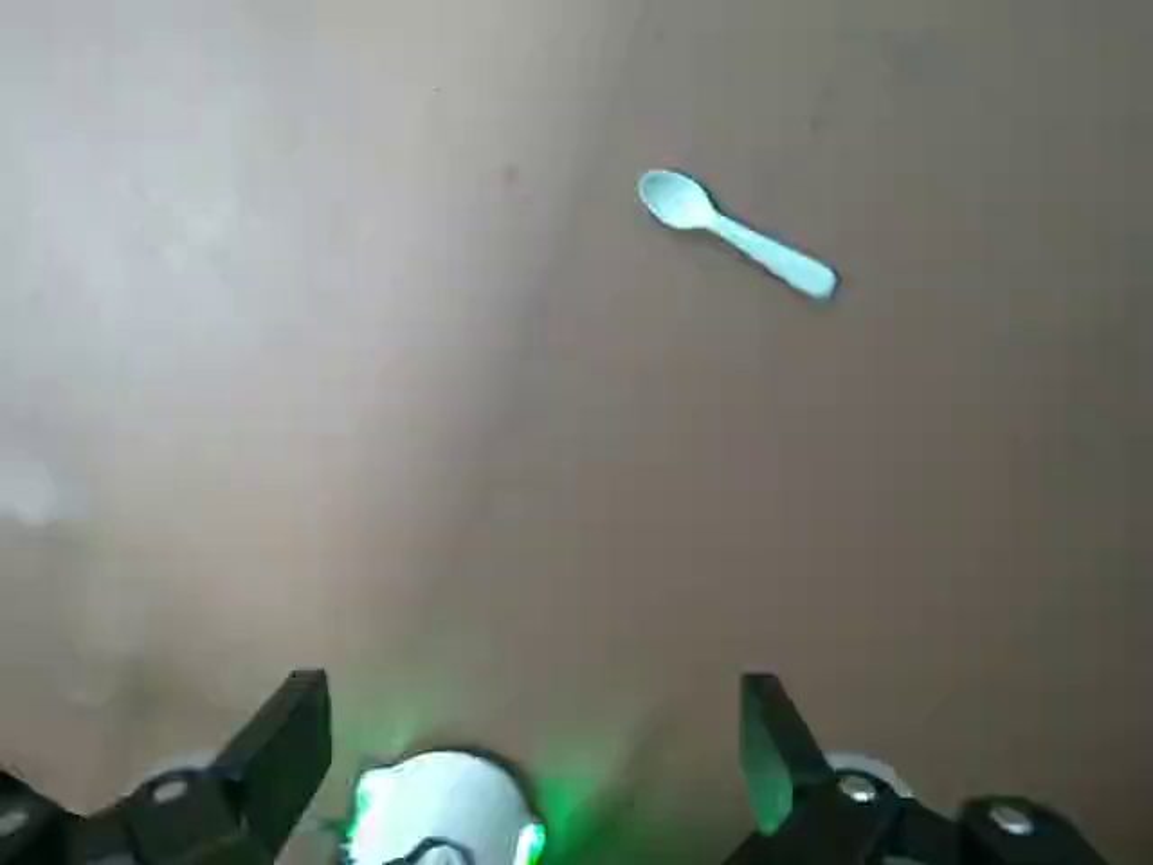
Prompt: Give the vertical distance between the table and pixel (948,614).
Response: ~0 mm

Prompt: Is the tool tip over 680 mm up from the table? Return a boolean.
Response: false

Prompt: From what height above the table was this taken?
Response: ~528 mm

